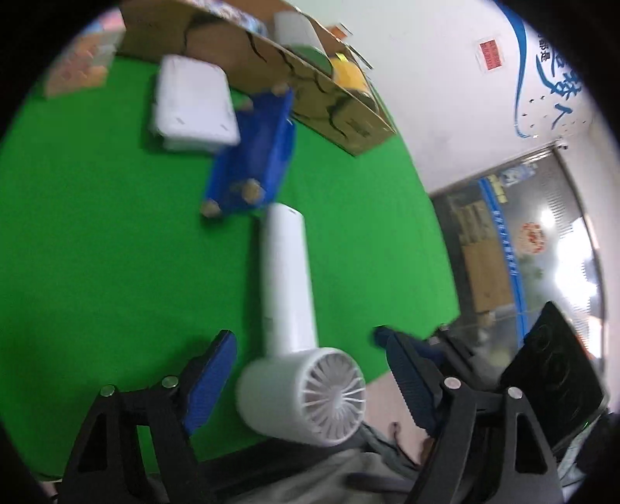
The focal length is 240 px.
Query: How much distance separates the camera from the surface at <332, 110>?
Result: 22.1 centimeters
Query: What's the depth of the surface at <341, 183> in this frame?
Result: 26.4 centimeters
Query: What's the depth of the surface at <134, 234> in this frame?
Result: 9.7 centimeters
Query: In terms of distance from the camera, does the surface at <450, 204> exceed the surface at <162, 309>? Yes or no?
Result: Yes
